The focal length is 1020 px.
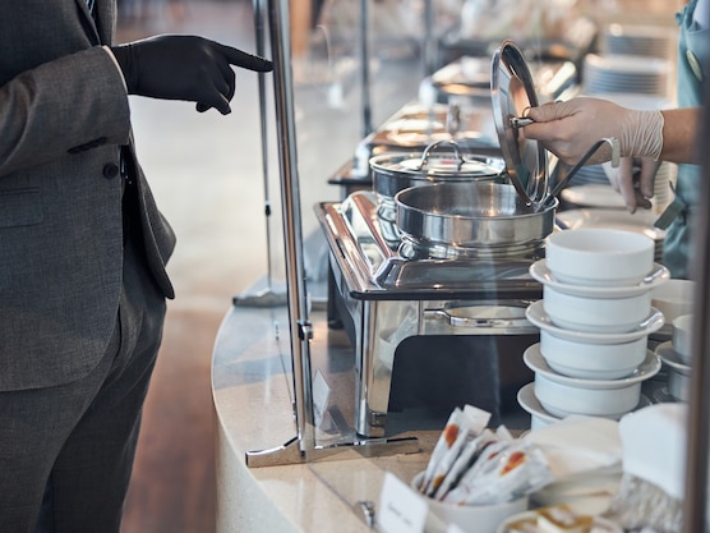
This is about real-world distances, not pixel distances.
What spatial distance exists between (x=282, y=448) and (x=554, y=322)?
356 mm

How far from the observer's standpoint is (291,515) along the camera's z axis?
108cm

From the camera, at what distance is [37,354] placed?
1.13 metres

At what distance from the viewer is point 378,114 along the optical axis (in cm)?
274

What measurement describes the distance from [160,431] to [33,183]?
1843 mm

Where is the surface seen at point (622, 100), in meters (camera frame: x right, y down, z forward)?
(0.64, -0.40, 2.44)

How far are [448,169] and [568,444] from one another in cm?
58

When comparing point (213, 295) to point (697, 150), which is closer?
point (697, 150)

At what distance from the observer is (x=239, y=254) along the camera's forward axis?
14.2 feet

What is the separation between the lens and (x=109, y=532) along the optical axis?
145 centimetres

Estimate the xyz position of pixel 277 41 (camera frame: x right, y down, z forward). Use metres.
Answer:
(-0.09, -0.25, 1.13)

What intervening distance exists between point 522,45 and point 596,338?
2353 mm

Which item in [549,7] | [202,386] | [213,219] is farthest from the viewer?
[213,219]

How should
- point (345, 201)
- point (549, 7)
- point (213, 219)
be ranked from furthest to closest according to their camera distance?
point (213, 219), point (549, 7), point (345, 201)

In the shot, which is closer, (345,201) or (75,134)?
(75,134)

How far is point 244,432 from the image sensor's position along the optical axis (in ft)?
4.25

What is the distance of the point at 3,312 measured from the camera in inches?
44.2

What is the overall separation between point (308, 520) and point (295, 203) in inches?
14.0

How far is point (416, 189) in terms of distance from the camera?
1.33 meters

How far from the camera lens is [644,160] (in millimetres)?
1608

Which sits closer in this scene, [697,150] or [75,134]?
[697,150]

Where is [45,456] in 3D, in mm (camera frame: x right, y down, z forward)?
(-358, 220, 1178)

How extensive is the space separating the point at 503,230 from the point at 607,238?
137mm
